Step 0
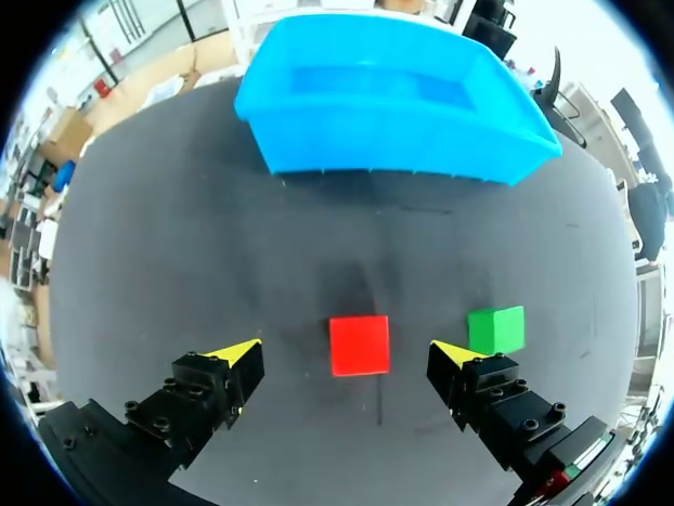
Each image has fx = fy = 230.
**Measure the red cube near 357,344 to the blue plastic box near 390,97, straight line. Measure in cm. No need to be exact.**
~12 centimetres

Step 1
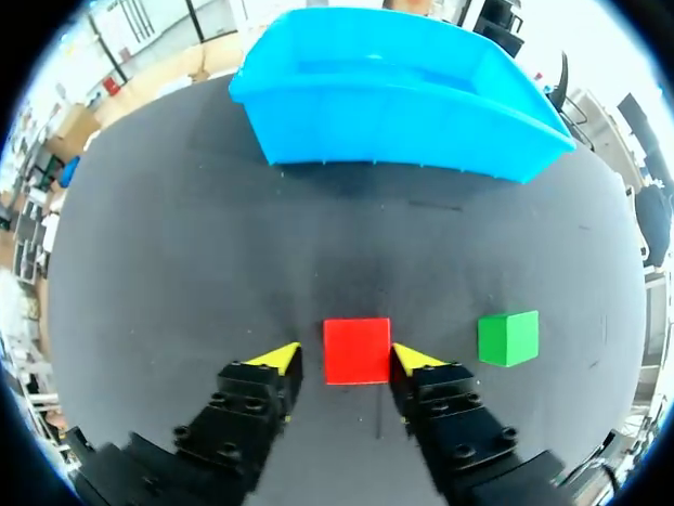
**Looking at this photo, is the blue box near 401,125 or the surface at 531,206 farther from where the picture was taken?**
The surface at 531,206

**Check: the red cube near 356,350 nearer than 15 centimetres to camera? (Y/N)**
Y

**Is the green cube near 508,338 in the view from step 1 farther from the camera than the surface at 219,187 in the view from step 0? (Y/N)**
N

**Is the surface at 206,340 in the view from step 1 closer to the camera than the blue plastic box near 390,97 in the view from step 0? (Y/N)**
N

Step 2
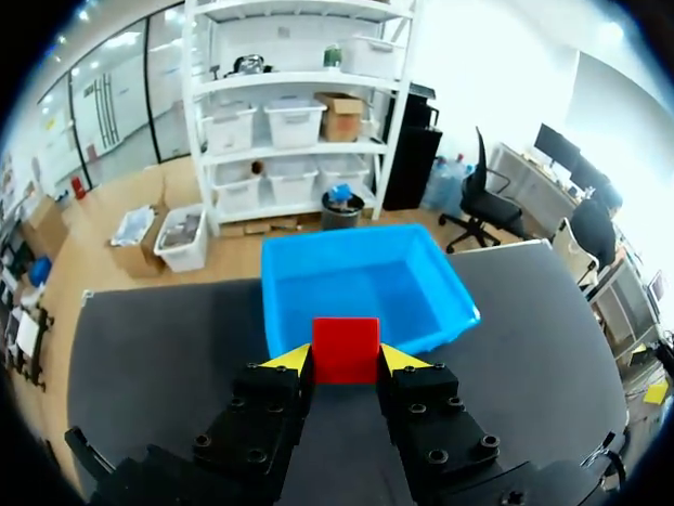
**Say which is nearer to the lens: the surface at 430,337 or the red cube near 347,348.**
The red cube near 347,348

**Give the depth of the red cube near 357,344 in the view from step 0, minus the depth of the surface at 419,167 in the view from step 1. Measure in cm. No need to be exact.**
-4 centimetres

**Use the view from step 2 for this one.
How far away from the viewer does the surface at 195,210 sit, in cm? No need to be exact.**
~132 centimetres

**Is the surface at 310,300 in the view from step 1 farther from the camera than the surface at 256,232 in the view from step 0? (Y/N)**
N

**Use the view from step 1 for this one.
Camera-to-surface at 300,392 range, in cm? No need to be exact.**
~11 centimetres

